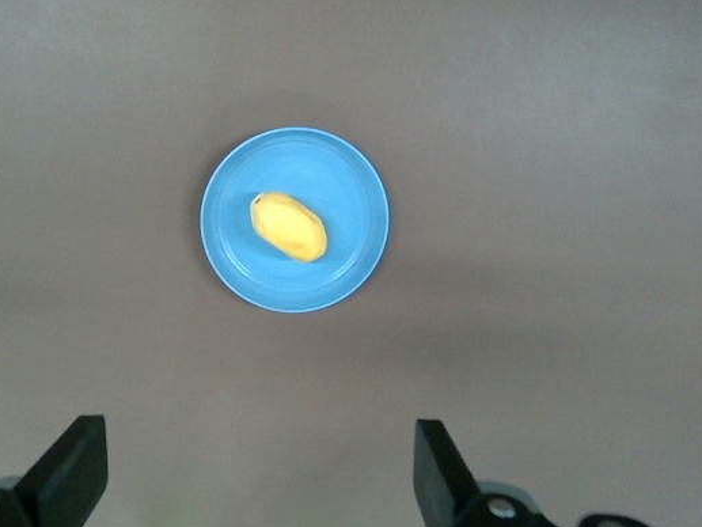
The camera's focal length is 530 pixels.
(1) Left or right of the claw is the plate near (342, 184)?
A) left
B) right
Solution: B) right
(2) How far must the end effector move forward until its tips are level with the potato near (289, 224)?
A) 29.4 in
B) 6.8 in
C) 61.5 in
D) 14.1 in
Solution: D) 14.1 in
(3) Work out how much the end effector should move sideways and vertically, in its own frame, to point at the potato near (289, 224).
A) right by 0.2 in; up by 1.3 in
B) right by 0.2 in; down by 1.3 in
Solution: A) right by 0.2 in; up by 1.3 in
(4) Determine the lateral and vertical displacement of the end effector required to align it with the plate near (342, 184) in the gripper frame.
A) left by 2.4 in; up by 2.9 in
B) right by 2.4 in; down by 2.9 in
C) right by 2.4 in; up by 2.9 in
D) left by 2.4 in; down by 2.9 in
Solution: C) right by 2.4 in; up by 2.9 in
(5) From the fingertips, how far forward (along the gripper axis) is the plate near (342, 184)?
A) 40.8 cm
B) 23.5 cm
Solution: A) 40.8 cm
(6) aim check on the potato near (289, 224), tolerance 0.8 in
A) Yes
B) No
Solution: B) No
